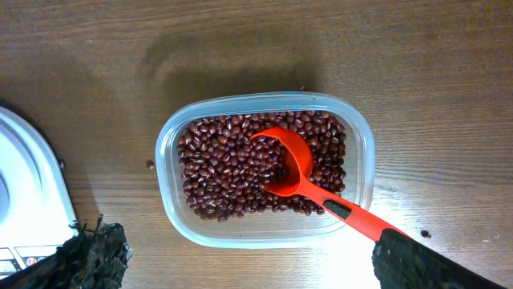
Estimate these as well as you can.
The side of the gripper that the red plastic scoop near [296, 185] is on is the right.
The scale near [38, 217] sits 29.8 centimetres from the gripper's fingertips.
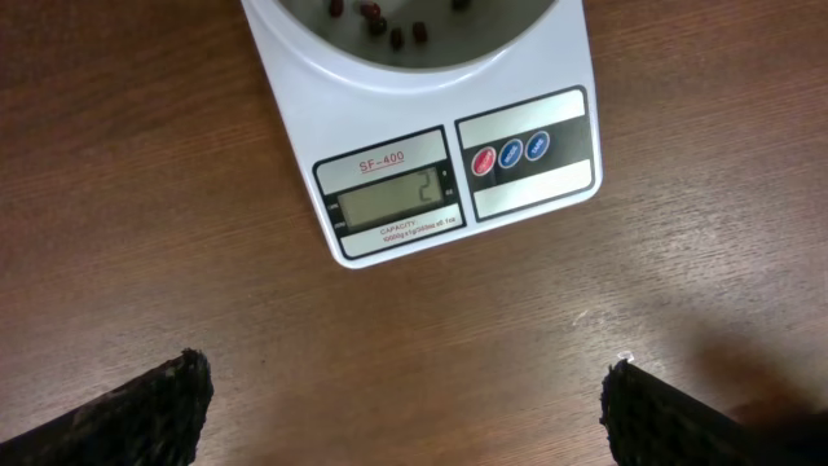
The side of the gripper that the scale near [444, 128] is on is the right.
